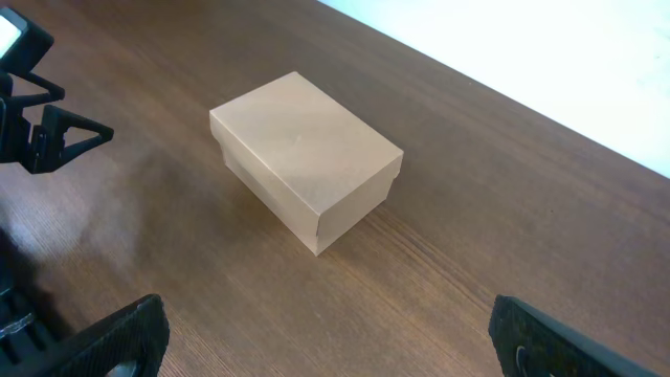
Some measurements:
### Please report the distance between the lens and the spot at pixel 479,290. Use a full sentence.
The z-distance from the camera to the spot at pixel 479,290 is 41.2 cm.

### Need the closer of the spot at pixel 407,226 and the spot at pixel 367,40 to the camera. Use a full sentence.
Of the spot at pixel 367,40 and the spot at pixel 407,226, the one nearer the lens is the spot at pixel 407,226.

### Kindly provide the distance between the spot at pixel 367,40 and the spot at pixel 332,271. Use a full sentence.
The 3D distance between the spot at pixel 367,40 and the spot at pixel 332,271 comes to 53.6 cm.

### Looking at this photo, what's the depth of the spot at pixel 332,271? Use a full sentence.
The spot at pixel 332,271 sits 41.0 cm from the camera.

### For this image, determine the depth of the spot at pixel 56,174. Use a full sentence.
By my estimate, the spot at pixel 56,174 is 45.7 cm from the camera.

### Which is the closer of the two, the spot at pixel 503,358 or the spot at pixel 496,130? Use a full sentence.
Of the two, the spot at pixel 503,358 and the spot at pixel 496,130, the one nearest the camera is the spot at pixel 503,358.

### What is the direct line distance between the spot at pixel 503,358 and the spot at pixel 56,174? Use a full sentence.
The 3D distance between the spot at pixel 503,358 and the spot at pixel 56,174 comes to 56.2 cm.

